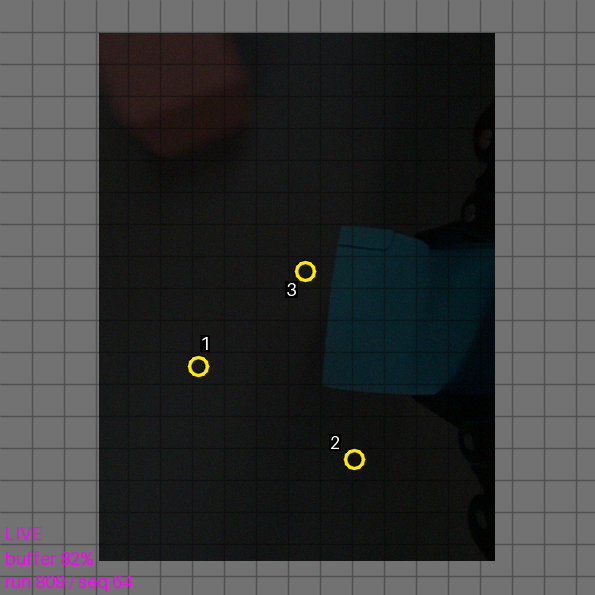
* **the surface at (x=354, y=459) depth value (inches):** 10.7
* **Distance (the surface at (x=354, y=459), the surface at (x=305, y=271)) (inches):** 5.1
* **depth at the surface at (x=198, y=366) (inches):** 10.3
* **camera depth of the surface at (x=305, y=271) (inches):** 10.1
